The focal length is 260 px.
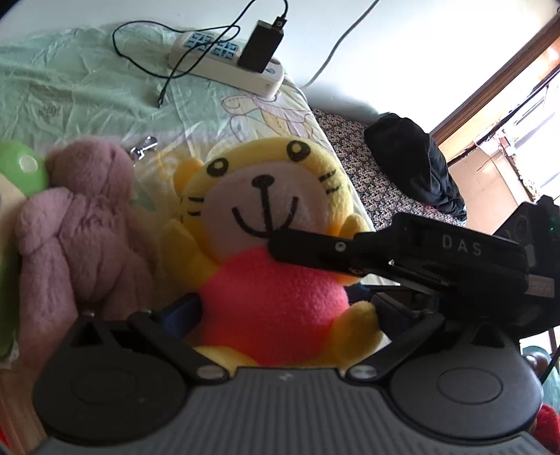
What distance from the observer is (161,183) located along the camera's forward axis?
200 millimetres

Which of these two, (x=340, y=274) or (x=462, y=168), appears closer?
(x=340, y=274)

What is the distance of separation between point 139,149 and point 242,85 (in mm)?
184

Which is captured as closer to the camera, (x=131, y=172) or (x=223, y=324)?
(x=223, y=324)

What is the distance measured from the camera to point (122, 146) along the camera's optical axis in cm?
19.3

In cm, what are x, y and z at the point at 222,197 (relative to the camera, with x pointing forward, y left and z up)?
(14.6, 3.8, 2.1)

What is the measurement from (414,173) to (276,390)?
2.323 ft

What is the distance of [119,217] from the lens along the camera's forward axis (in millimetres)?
132

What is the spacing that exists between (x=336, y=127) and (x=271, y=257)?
0.642m

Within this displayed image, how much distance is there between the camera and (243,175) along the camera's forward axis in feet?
0.485

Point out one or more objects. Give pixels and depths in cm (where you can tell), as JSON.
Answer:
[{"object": "mauve plush", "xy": [77, 238], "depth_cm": 10.1}, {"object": "yellow tiger plush", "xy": [261, 245], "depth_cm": 13.9}, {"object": "green toy", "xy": [21, 168]}, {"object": "bed sheet", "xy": [88, 91], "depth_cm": 19.4}, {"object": "power strip", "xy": [224, 67], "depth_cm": 28.6}]

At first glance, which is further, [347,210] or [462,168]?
[462,168]

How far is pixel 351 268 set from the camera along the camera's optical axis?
0.124m

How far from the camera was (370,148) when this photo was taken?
2.339 ft

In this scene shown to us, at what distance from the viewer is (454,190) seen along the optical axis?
2.531ft

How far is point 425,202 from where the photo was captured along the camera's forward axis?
71.9 centimetres

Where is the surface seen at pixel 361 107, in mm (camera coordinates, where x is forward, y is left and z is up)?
(756, -236, 409)

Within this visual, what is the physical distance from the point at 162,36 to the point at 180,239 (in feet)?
1.294
